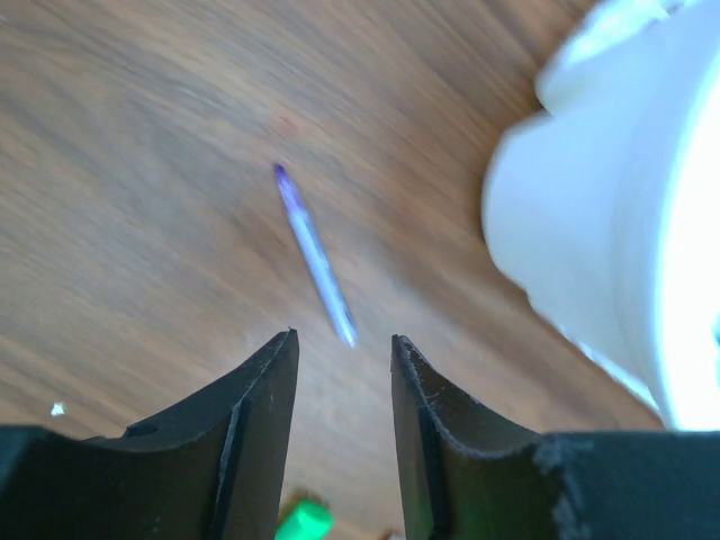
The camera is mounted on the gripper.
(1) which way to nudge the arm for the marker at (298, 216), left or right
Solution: Left.
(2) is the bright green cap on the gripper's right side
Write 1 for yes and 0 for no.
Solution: 0
